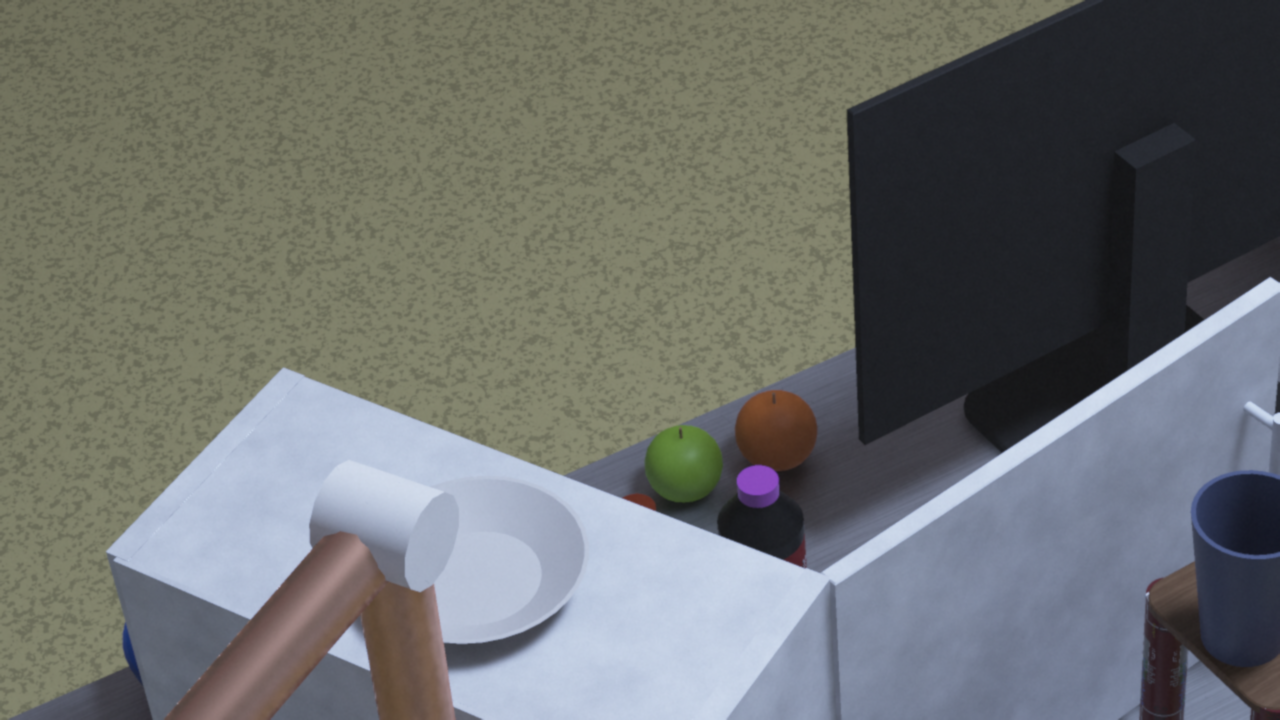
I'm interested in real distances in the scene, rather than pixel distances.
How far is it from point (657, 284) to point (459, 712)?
220.8cm

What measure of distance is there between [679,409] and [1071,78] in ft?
5.605

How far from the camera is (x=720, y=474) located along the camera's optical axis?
2381 millimetres

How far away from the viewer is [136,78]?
14.500ft

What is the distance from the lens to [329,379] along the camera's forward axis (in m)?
3.920

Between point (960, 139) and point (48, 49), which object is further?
point (48, 49)

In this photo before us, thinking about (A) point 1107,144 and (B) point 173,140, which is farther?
(B) point 173,140

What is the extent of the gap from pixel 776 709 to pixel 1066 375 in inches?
26.49

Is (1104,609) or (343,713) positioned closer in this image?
(343,713)

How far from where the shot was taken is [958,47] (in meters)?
4.328

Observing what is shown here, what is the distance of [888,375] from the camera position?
88.17 inches

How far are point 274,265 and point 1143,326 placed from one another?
77.45 inches

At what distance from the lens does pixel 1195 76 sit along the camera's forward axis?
88.04 inches

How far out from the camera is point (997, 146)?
216.0cm

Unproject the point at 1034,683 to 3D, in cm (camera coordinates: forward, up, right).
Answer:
(209.5, -22.0, 26.9)

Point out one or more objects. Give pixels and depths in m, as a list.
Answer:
- monitor (1056,206): 2.234 m
- plate (508,558): 1.903 m

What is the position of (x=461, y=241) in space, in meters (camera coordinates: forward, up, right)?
(4.100, 0.158, -0.238)

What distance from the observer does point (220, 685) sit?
1543 mm
